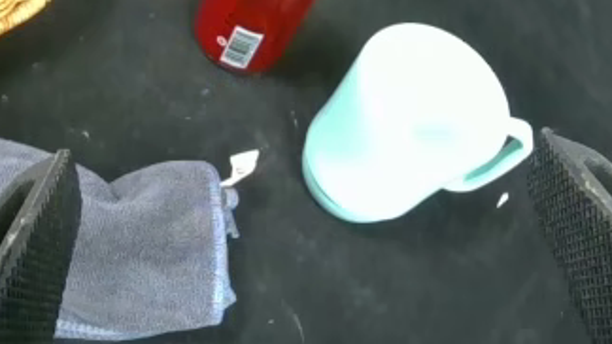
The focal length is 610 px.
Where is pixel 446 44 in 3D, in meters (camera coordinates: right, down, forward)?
(0.068, -0.062, 0.307)

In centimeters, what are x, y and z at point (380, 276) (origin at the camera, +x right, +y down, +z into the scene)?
(4.1, 5.9, 34.4)

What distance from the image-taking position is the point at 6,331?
0.082 m

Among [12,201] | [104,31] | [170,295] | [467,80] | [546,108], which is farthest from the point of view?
[546,108]

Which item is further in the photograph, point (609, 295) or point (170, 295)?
point (170, 295)

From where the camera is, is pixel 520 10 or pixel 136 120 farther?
pixel 520 10

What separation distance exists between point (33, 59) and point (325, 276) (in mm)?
196

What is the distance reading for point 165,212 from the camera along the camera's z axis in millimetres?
261

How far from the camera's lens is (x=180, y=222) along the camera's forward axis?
263 mm

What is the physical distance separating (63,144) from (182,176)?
7.3 cm

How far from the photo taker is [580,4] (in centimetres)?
52.9

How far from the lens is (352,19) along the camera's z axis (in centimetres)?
42.3

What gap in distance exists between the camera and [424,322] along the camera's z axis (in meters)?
0.343

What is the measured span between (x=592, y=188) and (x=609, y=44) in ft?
1.547

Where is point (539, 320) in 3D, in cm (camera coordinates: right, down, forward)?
(13.8, 8.9, 37.3)

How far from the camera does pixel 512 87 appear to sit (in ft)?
1.493

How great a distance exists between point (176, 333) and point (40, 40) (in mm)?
175

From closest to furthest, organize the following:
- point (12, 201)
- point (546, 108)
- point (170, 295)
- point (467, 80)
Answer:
point (12, 201) → point (170, 295) → point (467, 80) → point (546, 108)

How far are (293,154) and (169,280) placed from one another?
126 mm

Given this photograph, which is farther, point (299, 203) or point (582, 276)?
point (299, 203)

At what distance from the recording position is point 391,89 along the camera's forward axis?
0.287 m

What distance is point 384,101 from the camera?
283 mm

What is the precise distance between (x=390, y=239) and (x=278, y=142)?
0.085 m
